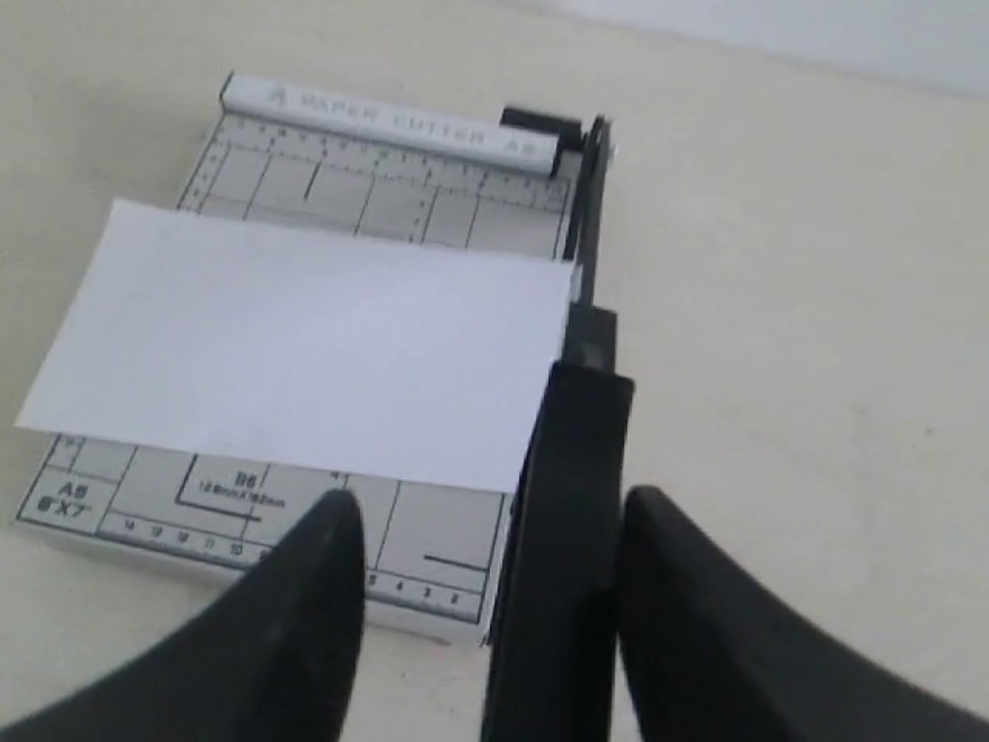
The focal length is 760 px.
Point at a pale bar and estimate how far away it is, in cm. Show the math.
Pixel: (387, 121)
Endpoints: (223, 92), (555, 157)
Apparent span = √((555 - 223)² + (157 - 92)²) = 338 px
Actual span ≈ 17.3 cm
Distance from the camera = focal length × actual span / apparent span = 760 × 17.3 / 338 = 38.9 cm
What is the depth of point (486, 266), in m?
0.352
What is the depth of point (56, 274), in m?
0.382
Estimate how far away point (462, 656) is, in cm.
30.3
